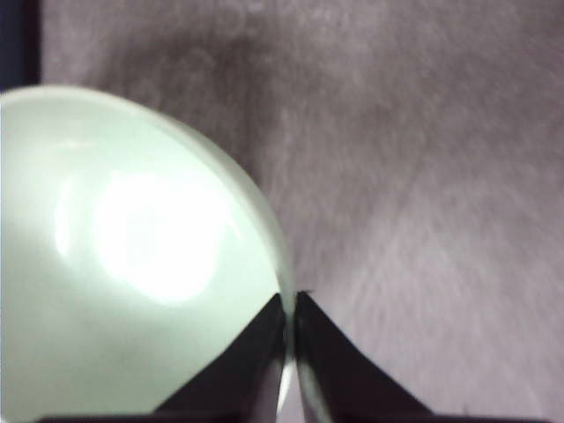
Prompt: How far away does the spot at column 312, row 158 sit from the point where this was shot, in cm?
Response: Roughly 16.5cm.

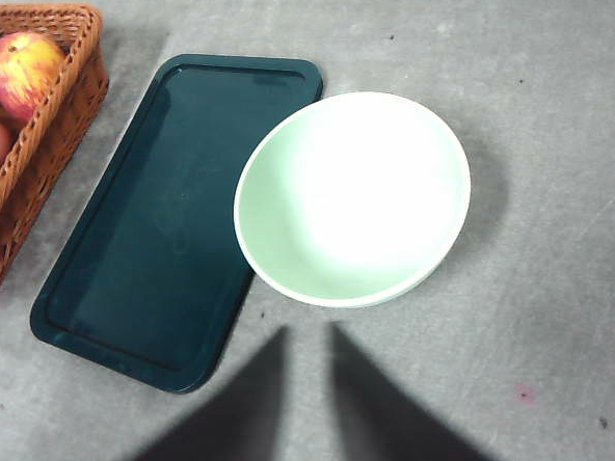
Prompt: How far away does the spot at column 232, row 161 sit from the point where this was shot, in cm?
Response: Roughly 36.7cm.

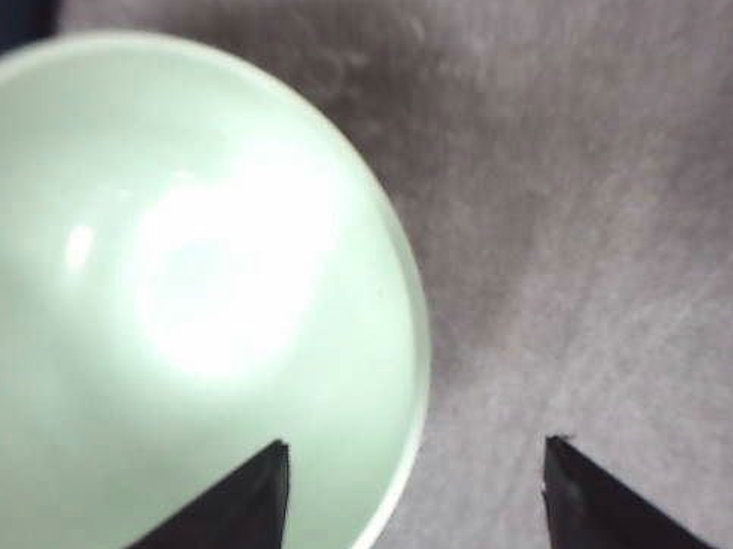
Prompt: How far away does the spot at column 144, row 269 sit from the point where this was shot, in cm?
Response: Roughly 21.2cm.

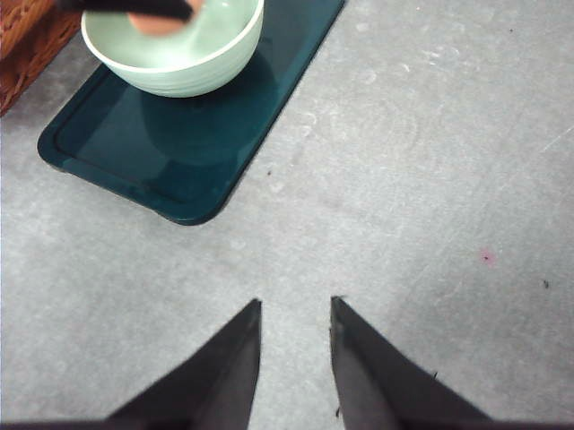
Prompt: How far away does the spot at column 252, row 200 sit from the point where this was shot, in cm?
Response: Roughly 29.3cm.

